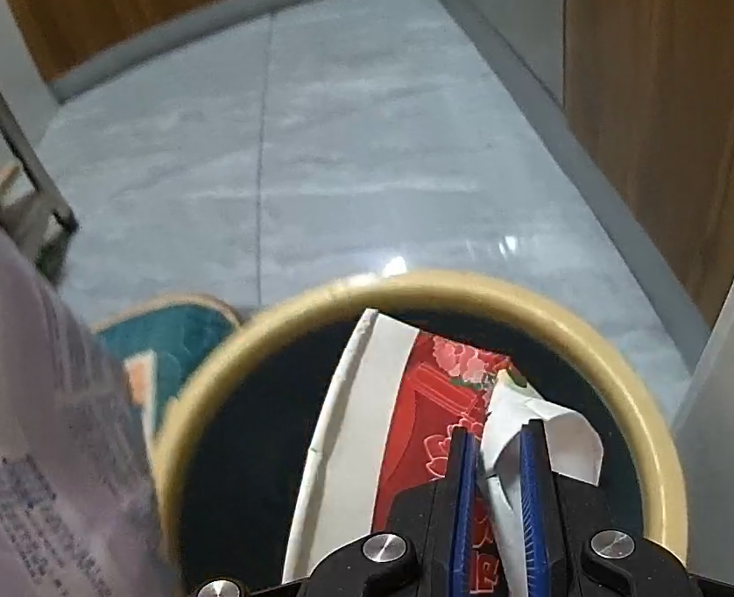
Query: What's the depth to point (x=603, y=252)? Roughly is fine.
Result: ~60 centimeters.
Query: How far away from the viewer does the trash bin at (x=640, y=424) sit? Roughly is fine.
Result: ~21 centimeters.
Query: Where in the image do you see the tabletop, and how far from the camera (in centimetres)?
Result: Not found.
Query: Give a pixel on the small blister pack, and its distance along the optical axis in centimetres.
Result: Not found.
